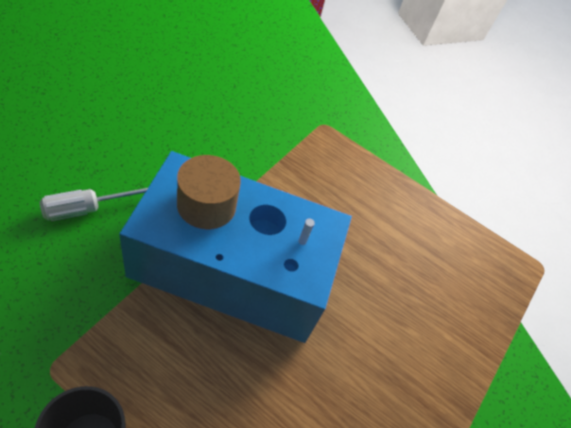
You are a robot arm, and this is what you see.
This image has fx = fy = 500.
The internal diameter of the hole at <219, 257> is 0.6 cm.
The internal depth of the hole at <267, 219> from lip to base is 2.0 cm.
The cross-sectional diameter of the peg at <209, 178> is 4.5 cm.
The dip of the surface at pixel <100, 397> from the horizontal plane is 83 degrees.
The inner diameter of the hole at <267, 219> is 2.9 cm.
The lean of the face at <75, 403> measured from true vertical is 9 degrees.
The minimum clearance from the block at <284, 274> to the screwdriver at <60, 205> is 0.4 cm.
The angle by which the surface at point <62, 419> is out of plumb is 10 degrees.
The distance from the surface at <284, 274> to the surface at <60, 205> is 19.9 cm.
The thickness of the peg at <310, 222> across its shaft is 0.7 cm.
